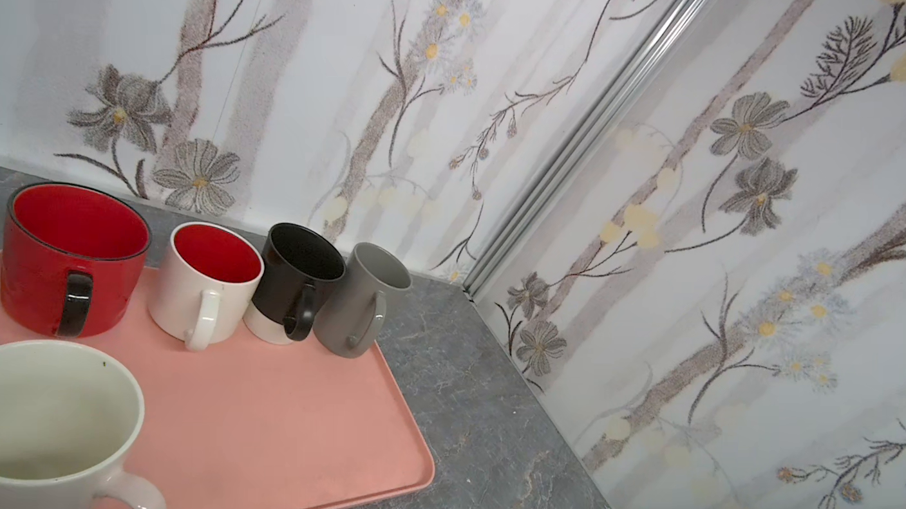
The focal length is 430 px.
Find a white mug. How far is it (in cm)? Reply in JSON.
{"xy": [199, 322], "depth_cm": 36.7}
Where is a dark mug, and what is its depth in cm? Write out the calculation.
Position in the image: (290, 311)
Opposite edges: (277, 343), (313, 231)
Span in pixels = √((313 - 277)² + (343 - 231)²) = 118 px
Actual span ≈ 12.5 cm
Depth = focal length · actual span / span in pixels = 430 · 12.5 / 118 = 45.6 cm
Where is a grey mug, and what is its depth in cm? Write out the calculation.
Position in the image: (346, 316)
Opposite edges: (334, 353), (389, 253)
Span in pixels = √((389 - 334)² + (353 - 253)²) = 114 px
Actual span ≈ 13.4 cm
Depth = focal length · actual span / span in pixels = 430 · 13.4 / 114 = 50.5 cm
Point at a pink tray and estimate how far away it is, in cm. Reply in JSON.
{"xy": [255, 450], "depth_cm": 37.9}
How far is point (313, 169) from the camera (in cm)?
65.6
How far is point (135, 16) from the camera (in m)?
0.450
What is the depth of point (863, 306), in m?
0.561
